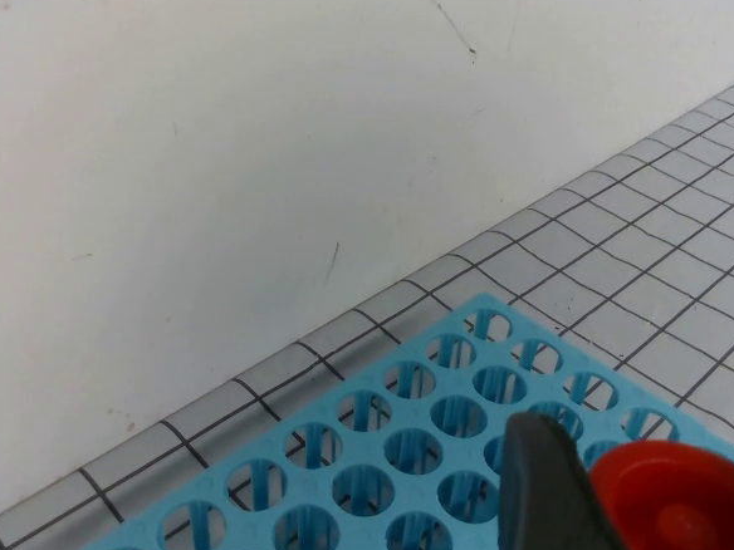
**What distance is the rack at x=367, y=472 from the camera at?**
33.8 centimetres

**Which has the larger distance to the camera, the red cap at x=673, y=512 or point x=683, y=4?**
point x=683, y=4

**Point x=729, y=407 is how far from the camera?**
44.4 centimetres

